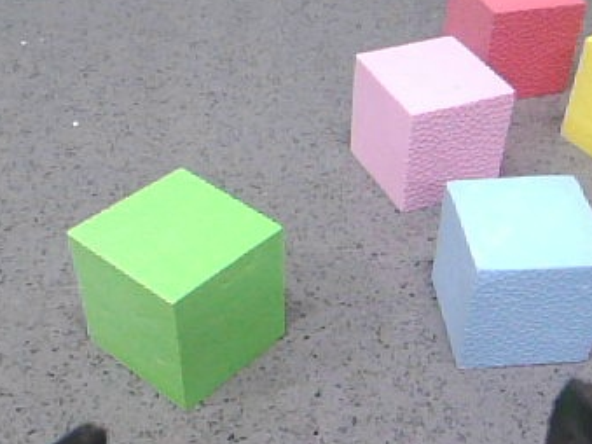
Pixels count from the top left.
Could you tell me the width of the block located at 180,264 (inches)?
around 3.6 inches

